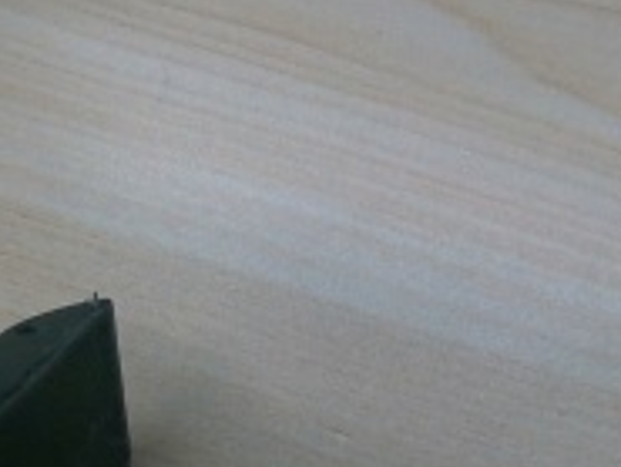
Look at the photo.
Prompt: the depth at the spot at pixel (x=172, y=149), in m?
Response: About 0.131 meters.

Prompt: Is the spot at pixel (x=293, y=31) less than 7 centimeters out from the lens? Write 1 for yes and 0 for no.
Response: 0

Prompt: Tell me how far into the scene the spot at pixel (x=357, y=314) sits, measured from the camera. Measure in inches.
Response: About 4.4 inches.

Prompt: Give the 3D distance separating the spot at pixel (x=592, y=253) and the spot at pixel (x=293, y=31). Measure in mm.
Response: About 70 millimeters.

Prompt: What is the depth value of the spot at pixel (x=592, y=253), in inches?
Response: About 4.4 inches.

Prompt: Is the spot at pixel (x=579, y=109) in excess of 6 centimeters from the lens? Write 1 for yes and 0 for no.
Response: 1

